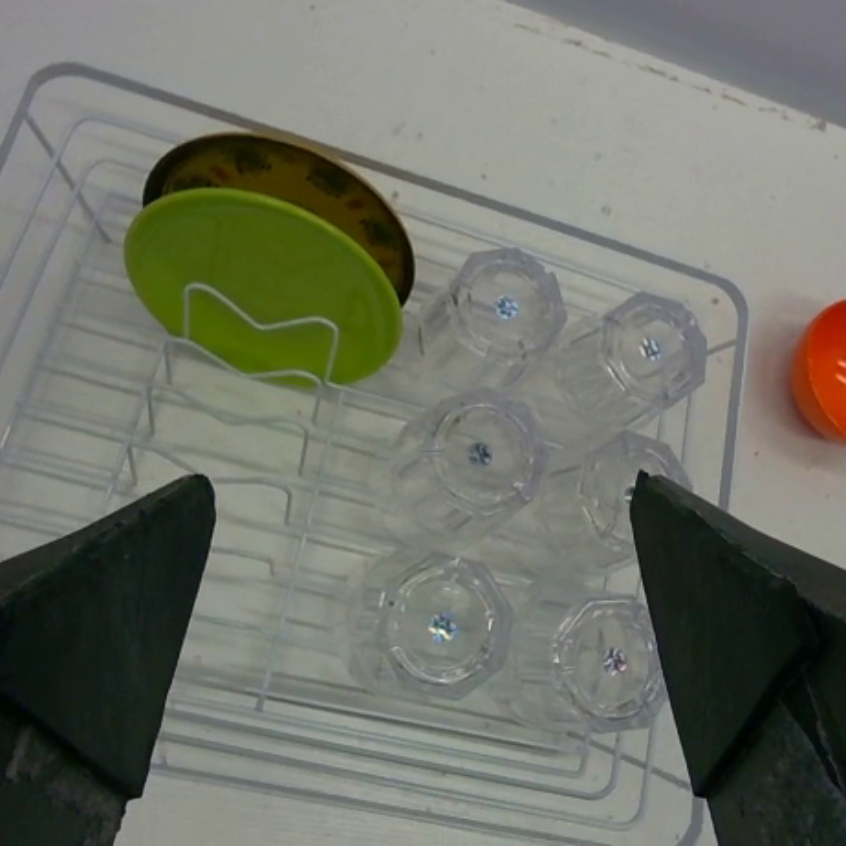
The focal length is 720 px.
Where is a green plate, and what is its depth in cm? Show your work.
Location: (273, 259)
Edges: (134, 222), (392, 350)
Span in pixels = sqrt((392 - 134)^2 + (350 - 222)^2) = 288 px
Physical span ≈ 14.5 cm
Distance from the camera = focal length * physical span / span in pixels = 720 * 14.5 / 288 = 36.2 cm
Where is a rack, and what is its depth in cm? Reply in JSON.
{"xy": [66, 407], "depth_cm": 41.7}
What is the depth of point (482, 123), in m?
0.54
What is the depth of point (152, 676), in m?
0.12
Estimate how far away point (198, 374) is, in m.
0.44
